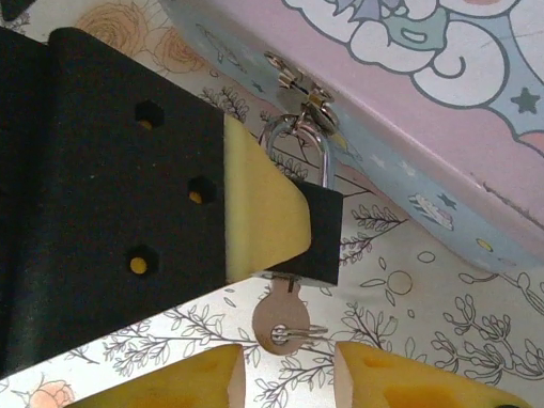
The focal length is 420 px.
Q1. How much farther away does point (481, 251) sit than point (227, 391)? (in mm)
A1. 58 mm.

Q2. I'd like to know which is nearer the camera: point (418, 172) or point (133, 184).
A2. Point (133, 184).

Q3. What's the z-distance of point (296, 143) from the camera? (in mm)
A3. 173 mm.

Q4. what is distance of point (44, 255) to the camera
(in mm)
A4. 63 mm.

